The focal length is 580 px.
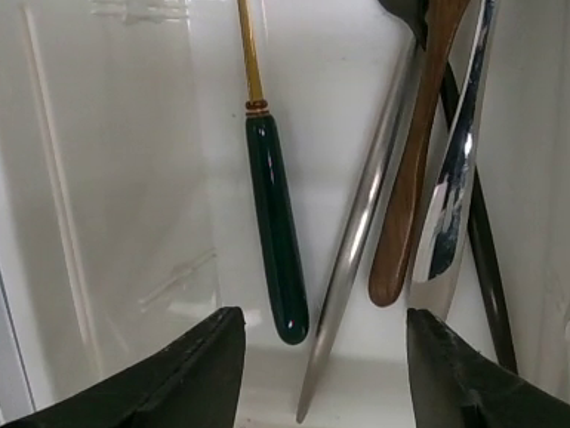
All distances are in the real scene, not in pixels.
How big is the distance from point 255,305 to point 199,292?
0.02m

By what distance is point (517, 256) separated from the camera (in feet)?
0.61

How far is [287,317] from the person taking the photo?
0.693 feet

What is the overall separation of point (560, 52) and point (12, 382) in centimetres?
30.1

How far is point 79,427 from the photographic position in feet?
0.25

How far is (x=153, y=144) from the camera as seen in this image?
18.9 centimetres

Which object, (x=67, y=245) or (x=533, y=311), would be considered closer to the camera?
(x=67, y=245)

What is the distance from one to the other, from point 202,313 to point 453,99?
119 millimetres

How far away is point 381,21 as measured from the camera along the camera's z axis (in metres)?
0.18

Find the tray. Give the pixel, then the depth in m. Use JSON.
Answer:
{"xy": [73, 190], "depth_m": 0.155}

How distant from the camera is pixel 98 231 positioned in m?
0.17

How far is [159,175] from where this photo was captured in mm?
192

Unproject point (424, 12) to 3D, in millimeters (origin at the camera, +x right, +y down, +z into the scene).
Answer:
(40, -57, 166)

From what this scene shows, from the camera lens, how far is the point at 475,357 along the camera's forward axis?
10.0 cm

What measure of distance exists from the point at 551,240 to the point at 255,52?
0.373 ft

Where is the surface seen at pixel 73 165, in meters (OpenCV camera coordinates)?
(-0.054, -0.012, 0.155)

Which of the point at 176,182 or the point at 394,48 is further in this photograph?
the point at 176,182

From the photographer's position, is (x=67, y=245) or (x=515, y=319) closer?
(x=67, y=245)
